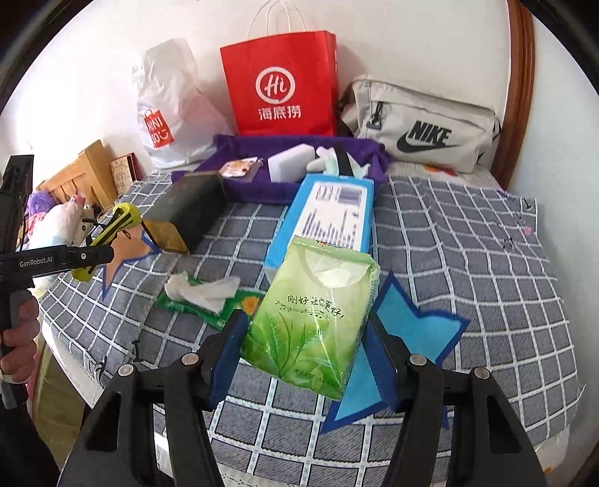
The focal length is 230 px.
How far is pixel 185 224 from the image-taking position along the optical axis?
0.883 ft

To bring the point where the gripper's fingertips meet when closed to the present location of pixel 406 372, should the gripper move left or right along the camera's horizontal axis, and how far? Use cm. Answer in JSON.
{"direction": "right", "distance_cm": 3.3}

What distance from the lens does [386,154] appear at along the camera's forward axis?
1.383ft

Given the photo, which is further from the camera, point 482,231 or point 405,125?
point 405,125

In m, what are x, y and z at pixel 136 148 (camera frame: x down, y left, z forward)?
(-0.421, 0.665, 0.659)

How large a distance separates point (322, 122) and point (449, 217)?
0.316 m

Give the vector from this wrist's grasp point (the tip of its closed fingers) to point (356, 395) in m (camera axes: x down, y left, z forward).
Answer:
(0.080, -0.042, 0.034)

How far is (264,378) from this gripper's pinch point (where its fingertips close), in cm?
9.7

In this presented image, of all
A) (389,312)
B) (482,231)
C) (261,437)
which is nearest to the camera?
(261,437)

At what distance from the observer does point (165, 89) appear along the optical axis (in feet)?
1.073

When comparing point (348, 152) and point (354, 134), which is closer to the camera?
point (348, 152)

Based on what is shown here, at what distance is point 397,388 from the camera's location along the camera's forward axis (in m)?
0.061

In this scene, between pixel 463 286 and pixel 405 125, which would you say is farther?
pixel 405 125

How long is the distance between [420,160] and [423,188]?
0.359 ft

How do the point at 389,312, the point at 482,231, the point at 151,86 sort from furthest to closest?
1. the point at 151,86
2. the point at 482,231
3. the point at 389,312

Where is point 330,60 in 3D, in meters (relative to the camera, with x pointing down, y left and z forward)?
(-0.385, -0.051, 0.334)

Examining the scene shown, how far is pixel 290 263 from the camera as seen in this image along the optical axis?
0.112m

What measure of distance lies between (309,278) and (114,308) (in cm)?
30.3

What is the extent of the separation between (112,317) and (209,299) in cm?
16.6

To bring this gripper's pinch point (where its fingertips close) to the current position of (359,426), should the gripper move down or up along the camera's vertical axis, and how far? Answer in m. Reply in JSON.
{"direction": "down", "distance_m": 0.101}

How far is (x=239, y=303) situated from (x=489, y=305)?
0.933 feet

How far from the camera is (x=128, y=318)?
0.734ft

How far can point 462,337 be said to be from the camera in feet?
0.586

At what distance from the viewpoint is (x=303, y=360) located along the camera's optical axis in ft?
0.308

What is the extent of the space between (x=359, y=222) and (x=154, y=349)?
25.9 cm

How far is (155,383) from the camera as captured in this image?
58mm

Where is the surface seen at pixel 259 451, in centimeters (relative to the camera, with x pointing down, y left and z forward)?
(16.0, 3.6, 13.4)
